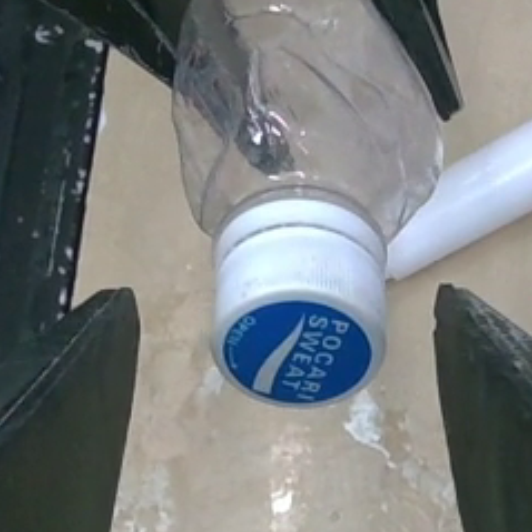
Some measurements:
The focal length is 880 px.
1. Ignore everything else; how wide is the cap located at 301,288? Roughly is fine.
3 centimeters
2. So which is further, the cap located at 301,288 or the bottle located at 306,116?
the bottle
